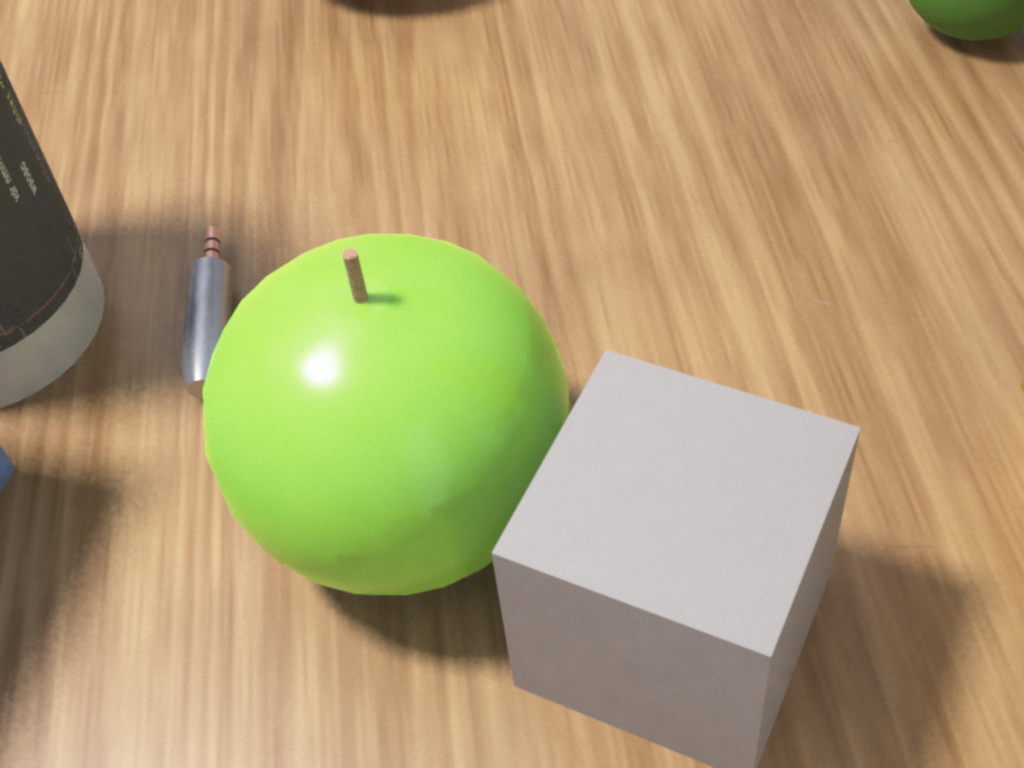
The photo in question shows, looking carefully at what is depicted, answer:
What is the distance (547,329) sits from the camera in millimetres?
228

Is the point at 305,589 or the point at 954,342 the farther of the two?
the point at 954,342

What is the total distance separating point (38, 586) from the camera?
25.2 centimetres

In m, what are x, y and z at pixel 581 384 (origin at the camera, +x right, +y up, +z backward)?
(0.015, 0.000, -0.273)

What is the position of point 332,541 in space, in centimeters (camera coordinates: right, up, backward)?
(-2.9, -2.5, -20.9)

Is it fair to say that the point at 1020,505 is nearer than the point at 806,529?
No

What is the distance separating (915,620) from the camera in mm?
233

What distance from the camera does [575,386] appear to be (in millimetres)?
273

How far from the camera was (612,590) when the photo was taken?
0.191 meters

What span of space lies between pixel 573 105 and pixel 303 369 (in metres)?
0.152

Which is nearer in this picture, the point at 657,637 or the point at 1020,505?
the point at 657,637

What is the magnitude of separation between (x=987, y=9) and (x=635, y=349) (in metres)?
0.125

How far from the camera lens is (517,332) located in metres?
0.217

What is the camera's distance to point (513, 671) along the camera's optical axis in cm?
22.6

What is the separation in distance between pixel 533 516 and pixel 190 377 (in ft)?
0.338

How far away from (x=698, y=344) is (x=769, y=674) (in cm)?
10.3

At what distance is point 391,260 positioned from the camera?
0.218 metres

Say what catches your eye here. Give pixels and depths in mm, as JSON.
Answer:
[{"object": "block", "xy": [673, 558], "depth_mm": 194}]
